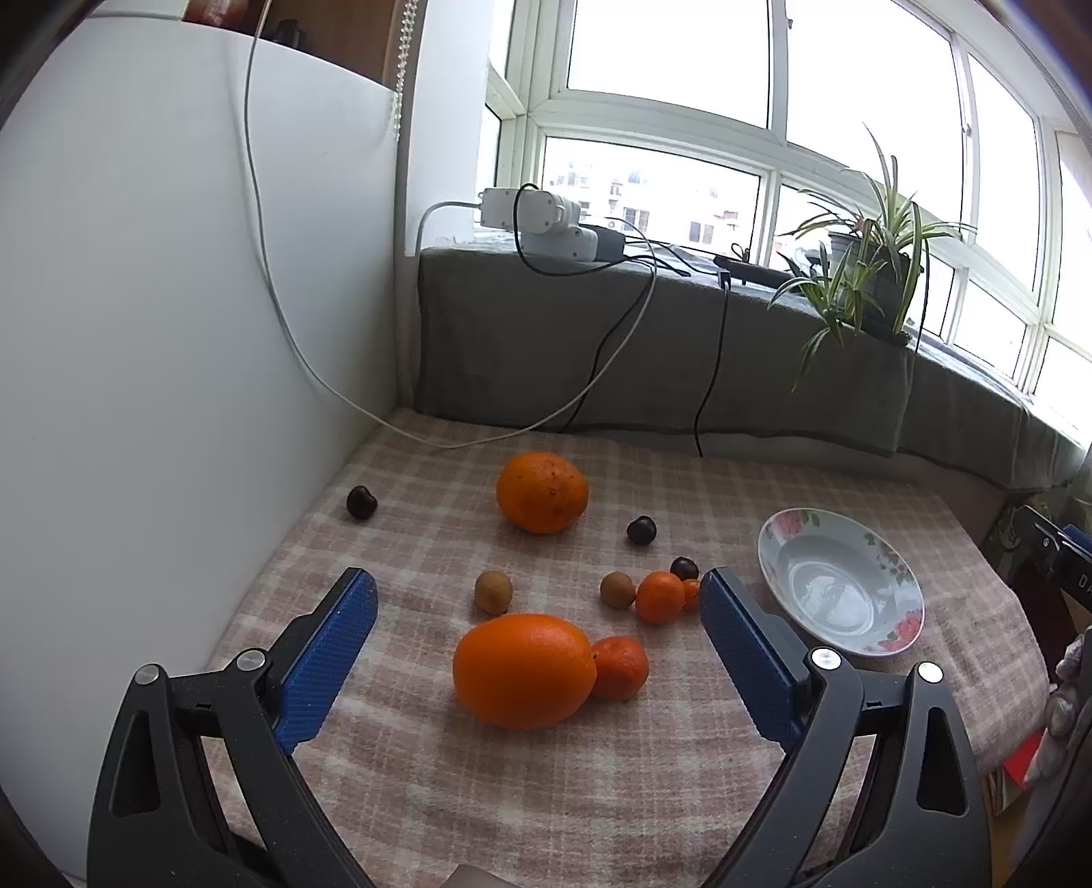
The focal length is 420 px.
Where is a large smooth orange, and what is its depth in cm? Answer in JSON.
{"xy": [524, 670], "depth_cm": 17.8}
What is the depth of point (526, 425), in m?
0.504
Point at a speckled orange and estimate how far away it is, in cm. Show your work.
Location: (541, 492)
Endpoints: (505, 465), (576, 521)
Size in the image = sqrt((576 - 505)^2 + (521 - 465)^2) = 90 px
Physical size: about 7.2 cm
Depth = focal length * physical size / size in the image = 420 * 7.2 / 90 = 33.6 cm
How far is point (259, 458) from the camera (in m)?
0.261
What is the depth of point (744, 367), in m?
0.438
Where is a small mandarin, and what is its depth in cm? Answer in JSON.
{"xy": [620, 668], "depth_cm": 20.8}
